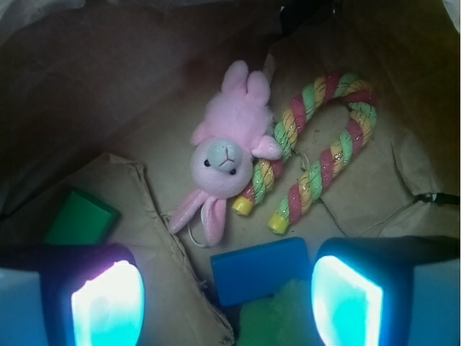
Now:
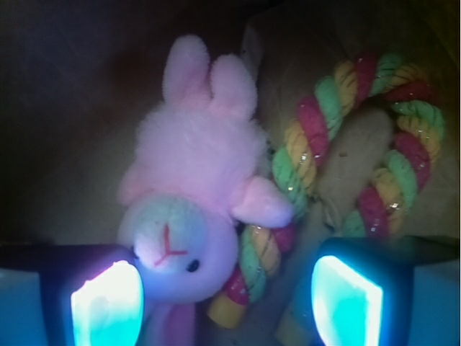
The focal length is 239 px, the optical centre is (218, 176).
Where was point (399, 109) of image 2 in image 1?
[351, 106]
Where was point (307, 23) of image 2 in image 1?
[304, 49]
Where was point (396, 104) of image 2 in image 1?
[350, 103]
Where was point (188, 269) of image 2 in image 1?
[230, 172]
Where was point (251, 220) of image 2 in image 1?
[261, 156]
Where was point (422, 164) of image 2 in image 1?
[357, 138]
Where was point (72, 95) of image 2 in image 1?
[164, 80]
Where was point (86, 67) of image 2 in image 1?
[174, 65]
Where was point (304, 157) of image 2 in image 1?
[291, 127]
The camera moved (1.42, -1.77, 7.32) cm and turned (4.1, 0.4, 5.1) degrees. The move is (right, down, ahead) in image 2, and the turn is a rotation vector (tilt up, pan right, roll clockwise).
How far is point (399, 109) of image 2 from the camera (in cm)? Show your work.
In image 1: (351, 106)
Lens distortion: too large to triangulate
Estimated depth ≈ 9.0 cm
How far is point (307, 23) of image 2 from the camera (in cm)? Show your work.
In image 1: (304, 49)
Lens distortion: too large to triangulate
Estimated depth ≈ 9.7 cm
